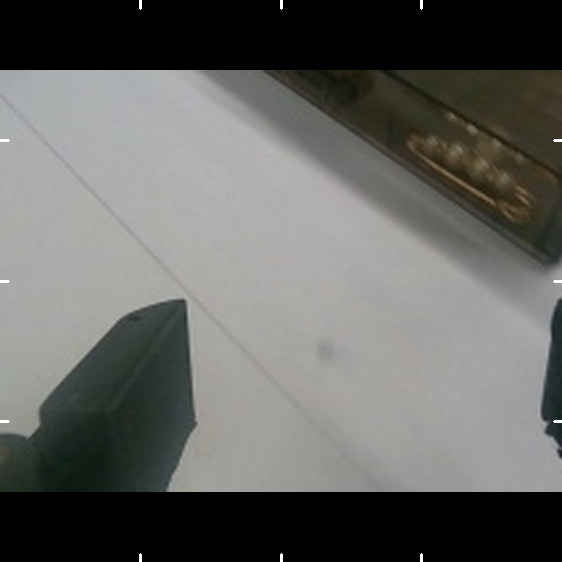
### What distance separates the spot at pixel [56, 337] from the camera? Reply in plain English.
Roughly 18.5 cm from the viewpoint.

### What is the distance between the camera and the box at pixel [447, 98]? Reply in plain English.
18.9 cm.

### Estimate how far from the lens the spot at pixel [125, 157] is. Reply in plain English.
Looks like 23.8 cm.

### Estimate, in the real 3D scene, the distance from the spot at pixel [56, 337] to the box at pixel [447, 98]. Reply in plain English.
It comes to 14.9 cm.

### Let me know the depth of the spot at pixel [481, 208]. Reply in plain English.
I'd say 20.3 cm.

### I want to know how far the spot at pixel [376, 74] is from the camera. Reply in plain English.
About 21.1 cm.

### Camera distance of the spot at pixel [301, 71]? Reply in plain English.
Depth: 24.5 cm.

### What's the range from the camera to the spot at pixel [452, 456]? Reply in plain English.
Estimated at 15.3 cm.

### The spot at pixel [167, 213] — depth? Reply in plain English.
The spot at pixel [167, 213] sits about 21.7 cm away.

